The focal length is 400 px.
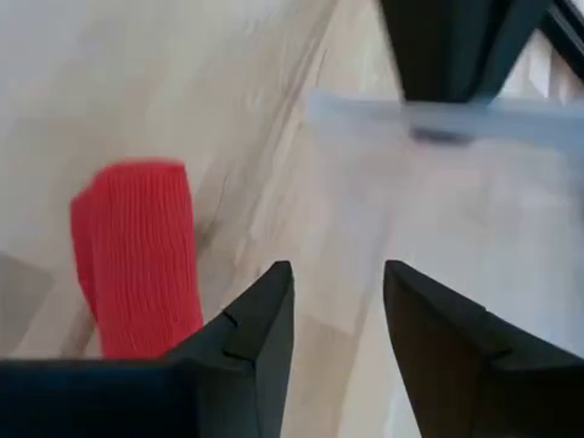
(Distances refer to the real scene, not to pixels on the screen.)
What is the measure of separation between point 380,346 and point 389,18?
0.765 feet

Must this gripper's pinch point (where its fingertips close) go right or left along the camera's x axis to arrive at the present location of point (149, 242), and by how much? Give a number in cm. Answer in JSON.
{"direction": "left", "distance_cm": 7.3}

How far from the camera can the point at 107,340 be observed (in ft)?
0.539

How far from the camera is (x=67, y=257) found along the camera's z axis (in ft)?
0.608

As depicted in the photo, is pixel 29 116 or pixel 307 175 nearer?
pixel 29 116

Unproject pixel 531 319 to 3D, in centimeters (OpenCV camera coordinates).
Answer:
(23.8, 10.0, 38.7)

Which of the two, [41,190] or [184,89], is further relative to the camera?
[184,89]

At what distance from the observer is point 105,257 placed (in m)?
0.167

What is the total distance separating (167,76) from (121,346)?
0.149 meters

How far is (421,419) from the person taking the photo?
82 millimetres

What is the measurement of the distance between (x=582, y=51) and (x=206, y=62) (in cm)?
55.2

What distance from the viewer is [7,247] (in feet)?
0.571

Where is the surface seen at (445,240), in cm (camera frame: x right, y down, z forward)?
(13.1, 1.8, 33.4)

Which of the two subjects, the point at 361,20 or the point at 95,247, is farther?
the point at 361,20

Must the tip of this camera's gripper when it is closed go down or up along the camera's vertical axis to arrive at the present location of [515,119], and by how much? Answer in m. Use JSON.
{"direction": "up", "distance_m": 0.041}

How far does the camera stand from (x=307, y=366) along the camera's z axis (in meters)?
0.243

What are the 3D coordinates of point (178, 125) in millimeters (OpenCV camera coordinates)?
(-64, -53, 225)

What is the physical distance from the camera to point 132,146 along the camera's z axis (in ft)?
0.688

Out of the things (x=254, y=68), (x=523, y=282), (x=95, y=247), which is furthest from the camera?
(x=523, y=282)

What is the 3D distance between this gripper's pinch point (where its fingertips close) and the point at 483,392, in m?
0.054

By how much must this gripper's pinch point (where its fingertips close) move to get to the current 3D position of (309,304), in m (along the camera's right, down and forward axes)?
(-0.002, 0.036, 0.142)

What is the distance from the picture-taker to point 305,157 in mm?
270

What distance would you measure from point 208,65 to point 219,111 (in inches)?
1.17

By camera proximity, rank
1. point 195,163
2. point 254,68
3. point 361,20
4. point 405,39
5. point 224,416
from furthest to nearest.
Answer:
point 361,20, point 254,68, point 195,163, point 405,39, point 224,416

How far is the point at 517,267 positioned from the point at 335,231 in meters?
0.231

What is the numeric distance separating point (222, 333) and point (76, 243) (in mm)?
149

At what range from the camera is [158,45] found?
0.227 m
